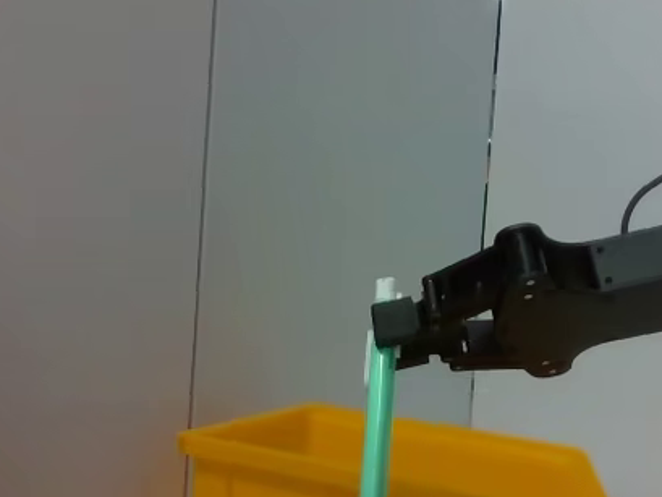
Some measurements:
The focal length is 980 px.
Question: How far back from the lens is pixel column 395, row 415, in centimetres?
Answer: 81.6 cm

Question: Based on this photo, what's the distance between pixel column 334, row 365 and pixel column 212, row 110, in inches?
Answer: 9.0 in

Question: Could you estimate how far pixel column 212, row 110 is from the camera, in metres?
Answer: 0.595 m

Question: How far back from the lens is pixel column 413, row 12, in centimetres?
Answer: 79.4 cm

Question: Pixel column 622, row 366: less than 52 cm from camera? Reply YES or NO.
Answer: NO

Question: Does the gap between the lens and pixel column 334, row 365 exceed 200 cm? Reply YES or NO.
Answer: NO

